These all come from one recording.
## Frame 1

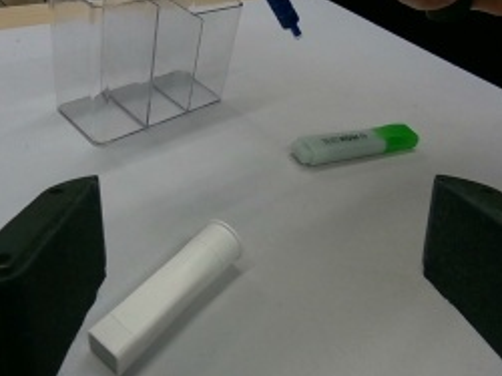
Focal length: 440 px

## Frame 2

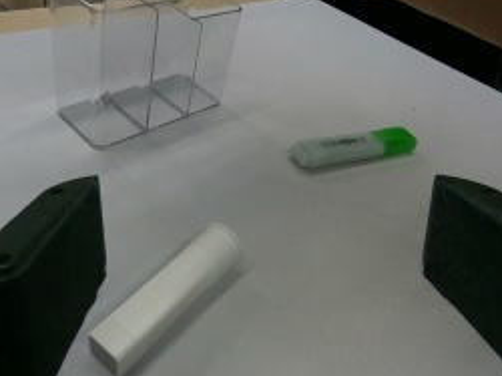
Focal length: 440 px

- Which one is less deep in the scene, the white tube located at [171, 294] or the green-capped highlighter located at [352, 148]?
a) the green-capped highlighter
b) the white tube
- b)
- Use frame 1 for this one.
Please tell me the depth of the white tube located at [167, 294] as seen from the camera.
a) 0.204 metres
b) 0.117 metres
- a)
